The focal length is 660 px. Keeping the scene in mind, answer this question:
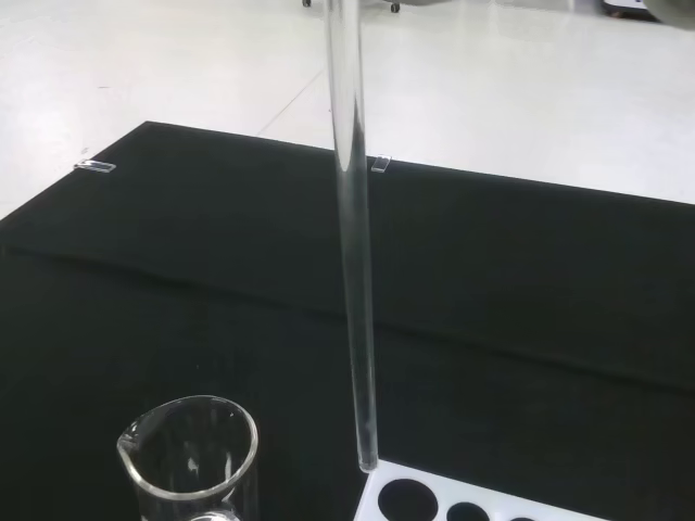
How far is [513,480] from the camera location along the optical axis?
451 millimetres

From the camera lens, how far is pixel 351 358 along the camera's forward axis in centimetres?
53.4

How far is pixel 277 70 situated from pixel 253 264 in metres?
0.746

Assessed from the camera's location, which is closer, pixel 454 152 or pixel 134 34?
pixel 454 152

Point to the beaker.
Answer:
(193, 462)

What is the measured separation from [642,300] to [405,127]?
22.27 inches

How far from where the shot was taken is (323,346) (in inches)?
21.79

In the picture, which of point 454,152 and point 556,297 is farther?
point 454,152

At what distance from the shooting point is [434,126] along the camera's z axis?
110.3 cm

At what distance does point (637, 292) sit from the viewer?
0.637 metres

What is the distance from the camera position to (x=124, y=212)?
720mm

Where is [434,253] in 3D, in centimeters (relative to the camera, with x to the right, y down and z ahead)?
(8.6, -0.8, 67.9)

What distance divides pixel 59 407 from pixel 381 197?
16.62 inches

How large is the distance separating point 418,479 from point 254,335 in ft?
0.797

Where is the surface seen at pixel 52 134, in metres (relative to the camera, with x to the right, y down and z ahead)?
(-0.443, -0.190, 0.995)

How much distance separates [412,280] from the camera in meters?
0.638

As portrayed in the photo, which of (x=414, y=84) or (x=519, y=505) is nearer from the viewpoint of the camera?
(x=519, y=505)

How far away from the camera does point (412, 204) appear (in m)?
0.764
